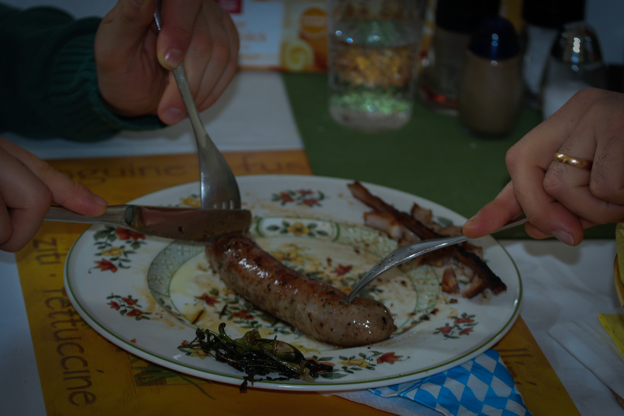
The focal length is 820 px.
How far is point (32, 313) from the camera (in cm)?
45.5
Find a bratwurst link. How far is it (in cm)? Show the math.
Pixel: (297, 294)
Opposite edges: (206, 249), (387, 337)
Size in pixels = sqrt((387 - 206)^2 + (337 - 249)^2) = 201 px
Real size: about 11.3 cm
Depth = focal length * real size / size in pixels = 820 * 11.3 / 201 = 46.1 cm
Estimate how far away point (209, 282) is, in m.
0.497
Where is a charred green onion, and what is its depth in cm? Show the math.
Pixel: (256, 355)
Opposite edges: (185, 342), (330, 370)
Size in pixels = sqrt((330 - 185)^2 + (370 - 342)^2) = 148 px
Real size: about 7.5 cm
Depth = focal length * real size / size in pixels = 820 * 7.5 / 148 = 41.6 cm
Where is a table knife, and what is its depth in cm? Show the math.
Pixel: (162, 220)
Opposite edges: (46, 214), (250, 224)
Size in pixels = sqrt((250 - 46)^2 + (224 - 214)^2) = 204 px
Real size: about 12.0 cm
Depth = focal length * real size / size in pixels = 820 * 12.0 / 204 = 48.2 cm
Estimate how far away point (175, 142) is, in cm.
66.9
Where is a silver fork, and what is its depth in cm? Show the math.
Pixel: (413, 254)
Opposite edges: (344, 299), (523, 216)
Size in pixels = sqrt((523 - 344)^2 + (299 - 216)^2) = 197 px
Real size: about 10.9 cm
Depth = focal length * real size / size in pixels = 820 * 10.9 / 197 = 45.4 cm
